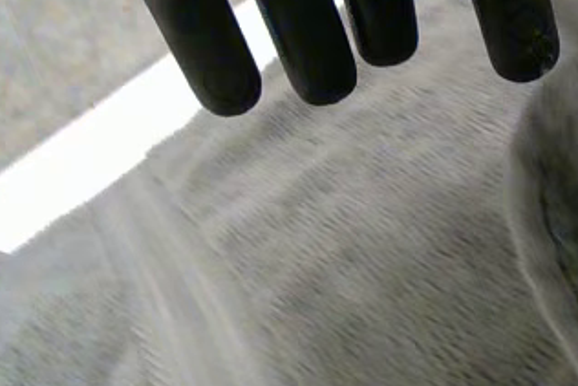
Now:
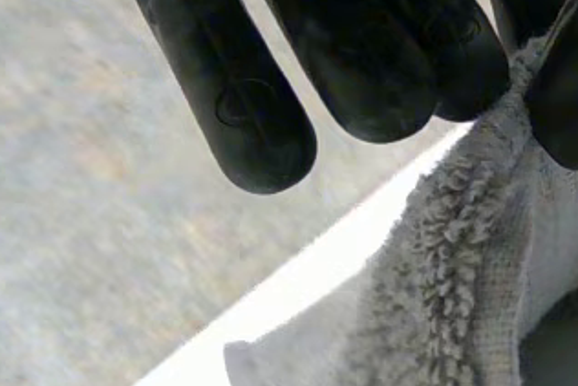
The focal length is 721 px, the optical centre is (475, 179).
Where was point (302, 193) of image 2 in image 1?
[81, 57]
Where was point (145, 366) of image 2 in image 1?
out of view
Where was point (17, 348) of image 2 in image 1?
out of view
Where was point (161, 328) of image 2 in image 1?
out of view
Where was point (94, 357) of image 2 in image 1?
out of view
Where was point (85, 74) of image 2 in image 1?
out of view
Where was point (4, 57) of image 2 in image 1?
out of view
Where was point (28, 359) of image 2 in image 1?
out of view
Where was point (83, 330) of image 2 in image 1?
out of view
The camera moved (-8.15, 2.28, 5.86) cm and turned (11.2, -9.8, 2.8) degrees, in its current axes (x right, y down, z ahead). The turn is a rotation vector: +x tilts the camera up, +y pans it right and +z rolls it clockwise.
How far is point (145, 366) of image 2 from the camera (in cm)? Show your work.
Same point in image 1: out of view, so can't triangulate
Estimated depth ≈ 54.3 cm
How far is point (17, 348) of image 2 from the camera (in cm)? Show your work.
Same point in image 1: out of view, so can't triangulate
Estimated depth ≈ 51.0 cm
